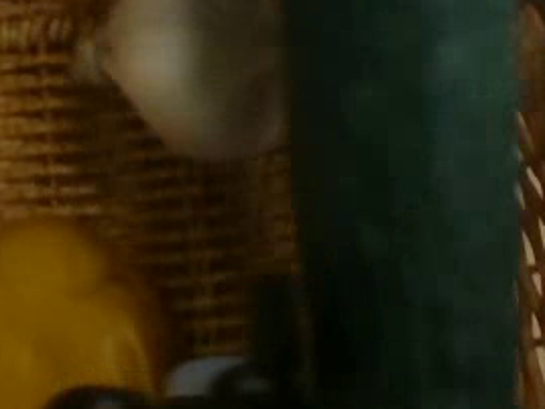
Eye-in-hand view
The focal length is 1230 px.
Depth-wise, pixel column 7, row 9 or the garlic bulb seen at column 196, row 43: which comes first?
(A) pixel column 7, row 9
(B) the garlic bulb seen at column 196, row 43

B

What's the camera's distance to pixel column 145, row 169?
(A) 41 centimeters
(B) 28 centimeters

B

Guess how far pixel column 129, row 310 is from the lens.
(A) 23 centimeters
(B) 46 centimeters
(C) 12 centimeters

A

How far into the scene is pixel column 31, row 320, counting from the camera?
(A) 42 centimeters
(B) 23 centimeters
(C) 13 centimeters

B

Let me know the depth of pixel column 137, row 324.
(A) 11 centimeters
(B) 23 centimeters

B

